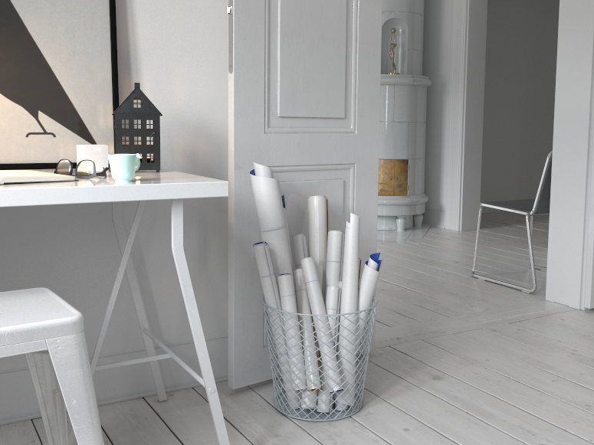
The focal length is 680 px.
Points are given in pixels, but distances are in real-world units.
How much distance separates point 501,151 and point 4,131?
19.9 ft

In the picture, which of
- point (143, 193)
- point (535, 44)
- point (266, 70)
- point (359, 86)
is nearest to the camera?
point (143, 193)

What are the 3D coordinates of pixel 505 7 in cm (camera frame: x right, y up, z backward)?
(218, 225, -694)

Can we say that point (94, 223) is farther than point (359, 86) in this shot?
No

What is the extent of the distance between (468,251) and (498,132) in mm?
2584

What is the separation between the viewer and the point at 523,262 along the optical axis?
4.60 metres

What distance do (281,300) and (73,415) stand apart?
0.88m

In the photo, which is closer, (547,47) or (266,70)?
(266,70)

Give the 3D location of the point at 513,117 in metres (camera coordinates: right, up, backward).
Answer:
(2.32, 1.13, -7.20)

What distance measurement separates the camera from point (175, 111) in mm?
2257

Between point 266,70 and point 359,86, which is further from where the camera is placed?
point 359,86

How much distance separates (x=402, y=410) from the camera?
2221 millimetres

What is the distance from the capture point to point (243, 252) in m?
2.28

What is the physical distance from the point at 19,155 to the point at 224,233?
28.9 inches

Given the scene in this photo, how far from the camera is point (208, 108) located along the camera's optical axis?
231 cm

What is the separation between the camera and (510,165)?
7267 millimetres

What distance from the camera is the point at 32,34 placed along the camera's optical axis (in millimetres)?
1961

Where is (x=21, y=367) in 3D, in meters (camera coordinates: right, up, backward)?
(-0.84, -0.44, -2.13)

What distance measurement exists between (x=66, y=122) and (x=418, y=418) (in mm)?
1409

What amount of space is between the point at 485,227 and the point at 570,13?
10.1 feet

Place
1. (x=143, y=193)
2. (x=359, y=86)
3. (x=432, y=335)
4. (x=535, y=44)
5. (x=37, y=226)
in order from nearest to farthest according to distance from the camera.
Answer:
(x=143, y=193) < (x=37, y=226) < (x=359, y=86) < (x=432, y=335) < (x=535, y=44)

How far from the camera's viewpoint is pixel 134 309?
228cm

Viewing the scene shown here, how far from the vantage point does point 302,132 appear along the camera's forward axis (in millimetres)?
2375
